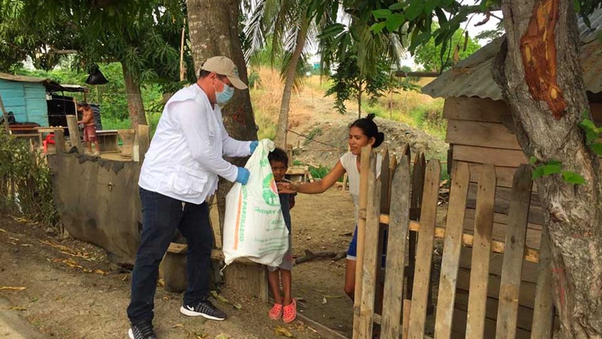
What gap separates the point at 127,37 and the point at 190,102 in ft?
40.3

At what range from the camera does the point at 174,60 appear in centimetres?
1420

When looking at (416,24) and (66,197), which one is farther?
(66,197)

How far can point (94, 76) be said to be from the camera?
50.1ft

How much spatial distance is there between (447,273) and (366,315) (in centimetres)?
70

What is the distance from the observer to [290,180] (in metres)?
12.5

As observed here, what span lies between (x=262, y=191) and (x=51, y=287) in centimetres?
191

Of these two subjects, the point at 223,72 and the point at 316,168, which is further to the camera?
the point at 316,168

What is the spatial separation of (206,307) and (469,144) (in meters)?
2.44

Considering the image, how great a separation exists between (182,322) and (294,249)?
4191 millimetres

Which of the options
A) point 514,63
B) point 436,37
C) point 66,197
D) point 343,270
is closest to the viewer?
point 514,63

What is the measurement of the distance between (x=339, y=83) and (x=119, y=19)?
1096cm

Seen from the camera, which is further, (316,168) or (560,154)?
(316,168)

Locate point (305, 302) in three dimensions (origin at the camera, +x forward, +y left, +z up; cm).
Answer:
(524, -5, -136)

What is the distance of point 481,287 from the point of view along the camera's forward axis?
274cm

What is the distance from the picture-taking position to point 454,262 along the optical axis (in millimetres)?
2805

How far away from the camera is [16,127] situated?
15984mm

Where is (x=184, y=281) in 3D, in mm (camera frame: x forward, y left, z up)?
(3943, 895, -864)

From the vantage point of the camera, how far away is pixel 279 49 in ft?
46.6

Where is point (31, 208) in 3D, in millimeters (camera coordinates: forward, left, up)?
(5938, 3124, -457)

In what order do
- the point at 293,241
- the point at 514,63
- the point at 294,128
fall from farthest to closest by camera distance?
the point at 294,128, the point at 293,241, the point at 514,63

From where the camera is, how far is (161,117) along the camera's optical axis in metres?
3.16

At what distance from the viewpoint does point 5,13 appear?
38.9 ft
